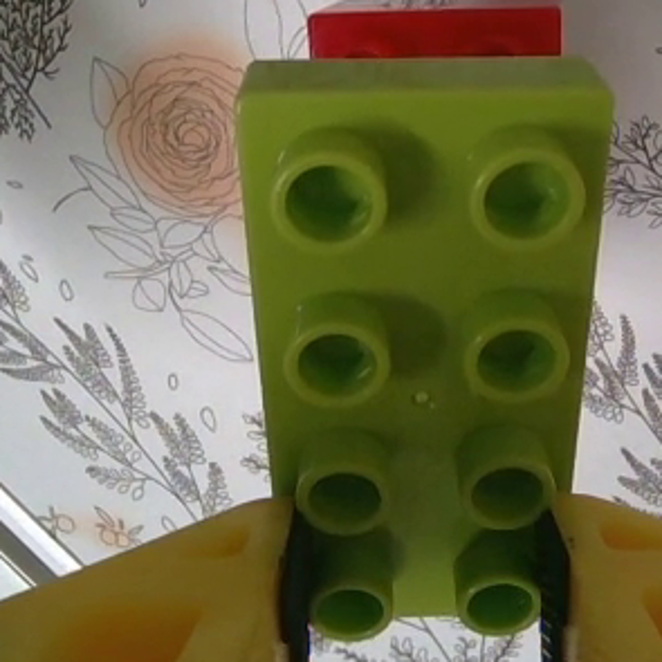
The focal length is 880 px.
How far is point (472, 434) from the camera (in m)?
0.088
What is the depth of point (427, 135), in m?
0.075
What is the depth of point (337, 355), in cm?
8.5
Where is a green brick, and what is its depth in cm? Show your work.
Position in the image: (425, 317)
Edges: (259, 348), (584, 348)
Apparent size = 584 - 259 = 325 px
Real size ≈ 3.1 cm
Depth = focal length · real size / apparent size = 880 · 3.1 / 325 = 8.4 cm
